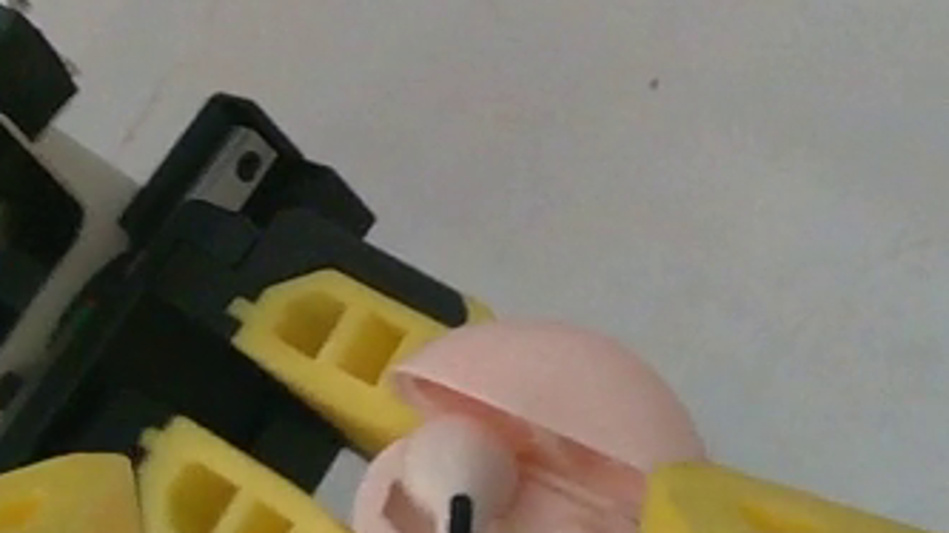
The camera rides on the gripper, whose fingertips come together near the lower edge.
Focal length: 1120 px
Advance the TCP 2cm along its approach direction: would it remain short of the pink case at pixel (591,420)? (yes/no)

Yes

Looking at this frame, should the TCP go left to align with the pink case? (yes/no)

No

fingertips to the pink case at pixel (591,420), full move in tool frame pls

Right 2.6cm, down 2.6cm, forward 4.0cm

